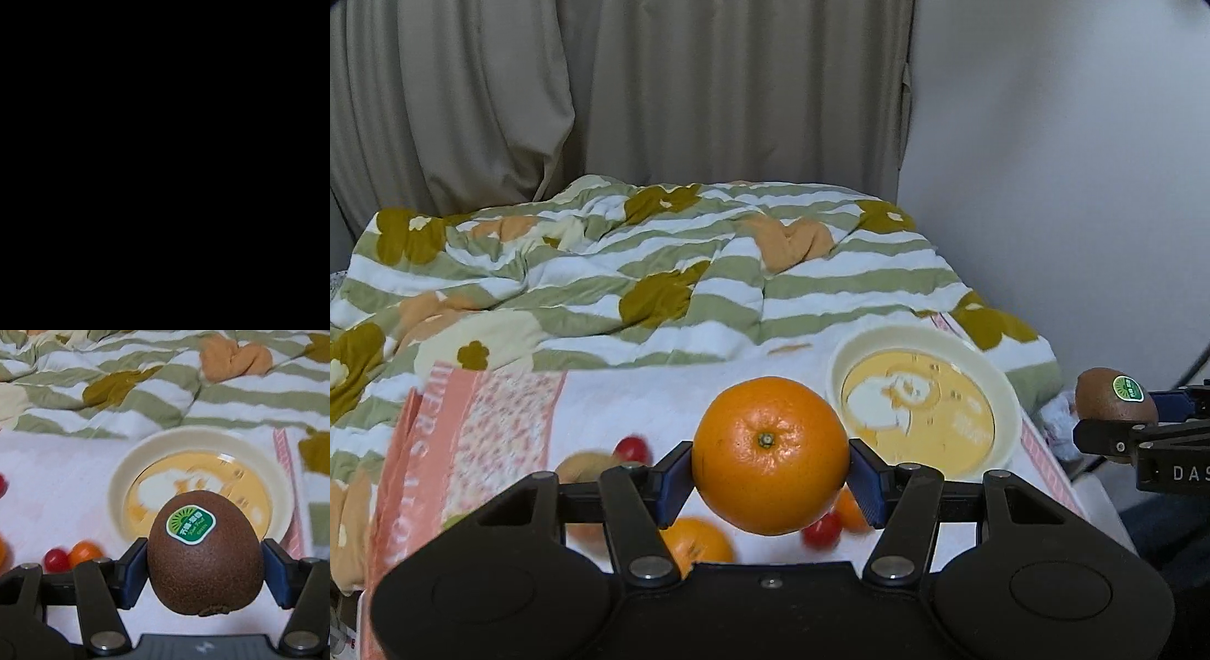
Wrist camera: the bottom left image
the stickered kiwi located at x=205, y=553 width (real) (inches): 1.8
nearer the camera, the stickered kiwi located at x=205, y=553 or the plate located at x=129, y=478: stickered kiwi
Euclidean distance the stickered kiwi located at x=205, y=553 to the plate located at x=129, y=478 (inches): 11.0
